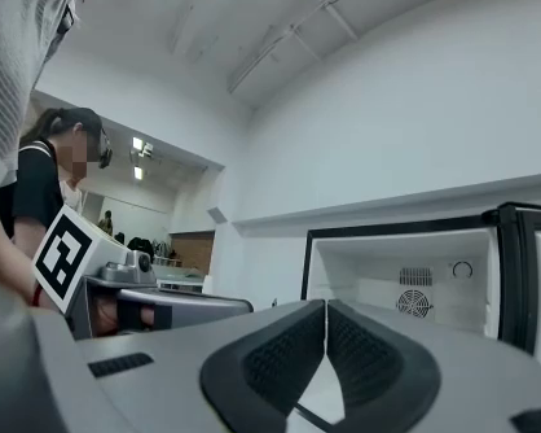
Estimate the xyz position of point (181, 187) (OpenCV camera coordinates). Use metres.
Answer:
(-2.782, -0.869, 6.102)

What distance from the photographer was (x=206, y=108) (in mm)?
2432

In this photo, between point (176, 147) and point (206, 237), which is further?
point (206, 237)

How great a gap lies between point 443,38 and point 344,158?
3.610 ft

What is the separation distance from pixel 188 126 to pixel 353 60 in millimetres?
1976

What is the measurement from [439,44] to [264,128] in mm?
2028

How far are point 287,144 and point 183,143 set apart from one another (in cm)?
128.0

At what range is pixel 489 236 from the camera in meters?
0.168

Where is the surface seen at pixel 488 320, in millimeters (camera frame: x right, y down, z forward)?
(310, 169, 158)

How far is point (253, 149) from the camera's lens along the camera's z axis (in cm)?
246.3

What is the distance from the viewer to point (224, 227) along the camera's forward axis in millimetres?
2481

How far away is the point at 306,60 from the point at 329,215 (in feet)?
6.090

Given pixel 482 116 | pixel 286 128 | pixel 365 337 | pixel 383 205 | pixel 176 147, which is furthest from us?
pixel 176 147

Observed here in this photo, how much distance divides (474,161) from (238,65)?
2928 millimetres

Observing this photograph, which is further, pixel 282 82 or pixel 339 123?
pixel 282 82

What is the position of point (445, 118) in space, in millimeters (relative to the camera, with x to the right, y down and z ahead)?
(836, -492, 643)

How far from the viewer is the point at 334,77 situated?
4.856ft

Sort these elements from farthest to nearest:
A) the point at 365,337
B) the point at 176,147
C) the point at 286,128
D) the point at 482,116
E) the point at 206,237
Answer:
the point at 206,237, the point at 176,147, the point at 286,128, the point at 482,116, the point at 365,337

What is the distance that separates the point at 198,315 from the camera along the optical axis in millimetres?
137

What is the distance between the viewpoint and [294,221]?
1.691 m

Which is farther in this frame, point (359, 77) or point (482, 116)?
point (359, 77)

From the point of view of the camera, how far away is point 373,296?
498 mm

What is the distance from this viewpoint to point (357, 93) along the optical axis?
1.194 m
